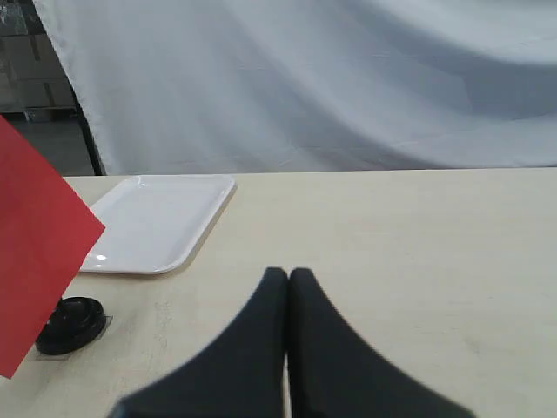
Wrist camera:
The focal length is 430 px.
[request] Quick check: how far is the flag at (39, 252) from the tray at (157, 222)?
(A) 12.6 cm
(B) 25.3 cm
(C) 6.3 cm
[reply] B
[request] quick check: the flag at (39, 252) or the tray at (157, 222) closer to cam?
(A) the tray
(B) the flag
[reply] B
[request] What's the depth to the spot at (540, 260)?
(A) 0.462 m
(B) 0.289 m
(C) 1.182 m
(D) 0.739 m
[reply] A
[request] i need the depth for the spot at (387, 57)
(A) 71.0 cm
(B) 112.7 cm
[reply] B
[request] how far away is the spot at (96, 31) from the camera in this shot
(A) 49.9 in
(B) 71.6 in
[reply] A
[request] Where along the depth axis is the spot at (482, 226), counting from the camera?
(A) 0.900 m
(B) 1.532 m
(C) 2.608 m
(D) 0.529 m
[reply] D
